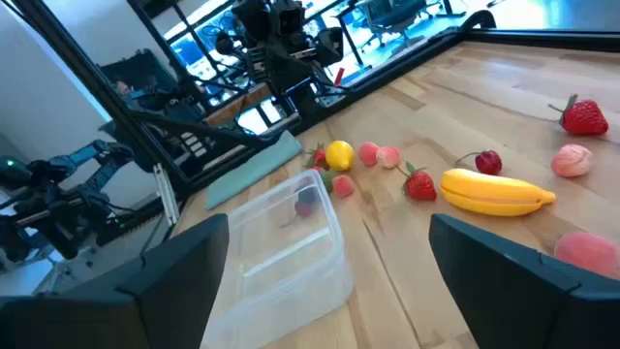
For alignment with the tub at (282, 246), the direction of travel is left.
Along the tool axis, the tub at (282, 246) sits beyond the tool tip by 24.7 cm.
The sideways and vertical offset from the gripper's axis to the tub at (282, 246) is 4.4 cm to the left and 17.1 cm down.
